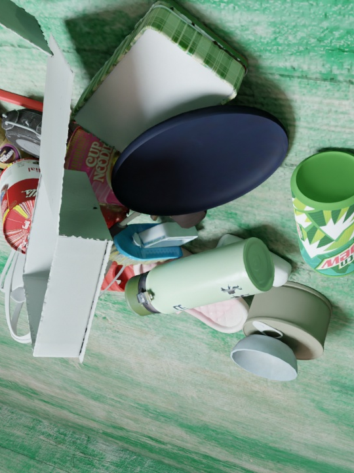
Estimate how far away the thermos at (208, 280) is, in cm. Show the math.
Edge pixels: (127, 301), (272, 260)
Actual size across the view ≈ 21.8 cm
Size in pixels = sqrt((272 - 127)^2 + (301 - 260)^2) = 151 px
Focal length ≈ 600 px
Distance = focal length * actual size / size in pixels = 600 * 21.8 / 151 = 86.6 cm
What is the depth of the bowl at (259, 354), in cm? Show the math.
Edge pixels: (230, 351), (297, 373)
Actual size across the view ≈ 11.0 cm
Size in pixels = sqrt((297 - 230)^2 + (373 - 351)^2) = 71 px
Distance = focal length * actual size / size in pixels = 600 * 11.0 / 71 = 93.0 cm
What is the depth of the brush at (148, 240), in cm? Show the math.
Edge pixels: (113, 243), (197, 237)
Actual size across the view ≈ 11.9 cm
Size in pixels = sqrt((197 - 113)^2 + (243 - 237)^2) = 84 px
Distance = focal length * actual size / size in pixels = 600 * 11.9 / 84 = 85.0 cm
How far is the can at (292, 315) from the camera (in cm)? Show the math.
Edge pixels: (250, 305), (327, 331)
Actual size across the view ≈ 12.9 cm
Size in pixels = sqrt((327 - 250)^2 + (331 - 305)^2) = 81 px
Distance = focal length * actual size / size in pixels = 600 * 12.9 / 81 = 95.6 cm
